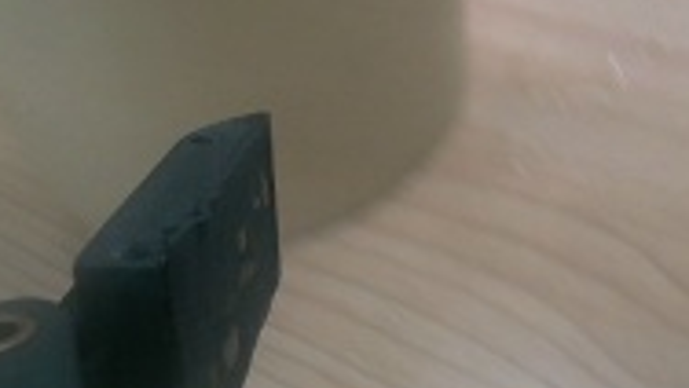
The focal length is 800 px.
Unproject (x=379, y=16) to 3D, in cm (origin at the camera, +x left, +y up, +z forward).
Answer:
(-0.8, 4.2, 18.6)

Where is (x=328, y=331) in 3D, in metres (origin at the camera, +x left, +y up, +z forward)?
(0.003, -0.032, 0.191)

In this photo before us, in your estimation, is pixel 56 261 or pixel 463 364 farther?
pixel 56 261

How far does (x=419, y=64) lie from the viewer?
0.204 metres

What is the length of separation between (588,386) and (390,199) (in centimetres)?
7.3

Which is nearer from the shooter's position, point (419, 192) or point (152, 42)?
point (152, 42)

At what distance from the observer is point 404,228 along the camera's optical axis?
0.677ft

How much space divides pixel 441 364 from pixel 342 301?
0.030 metres

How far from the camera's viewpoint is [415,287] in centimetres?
19.3

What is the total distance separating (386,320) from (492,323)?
0.082ft

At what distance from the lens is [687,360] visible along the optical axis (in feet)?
0.538

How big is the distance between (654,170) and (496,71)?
6.3cm

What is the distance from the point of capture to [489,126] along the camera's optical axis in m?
0.226

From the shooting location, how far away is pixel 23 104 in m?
0.195

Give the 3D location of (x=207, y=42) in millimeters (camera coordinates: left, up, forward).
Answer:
(29, 32, 171)

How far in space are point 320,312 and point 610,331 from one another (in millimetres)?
67

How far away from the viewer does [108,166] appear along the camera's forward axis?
20.0cm

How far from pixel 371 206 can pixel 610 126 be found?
0.229 feet

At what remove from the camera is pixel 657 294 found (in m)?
0.176

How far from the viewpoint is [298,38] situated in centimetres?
17.7
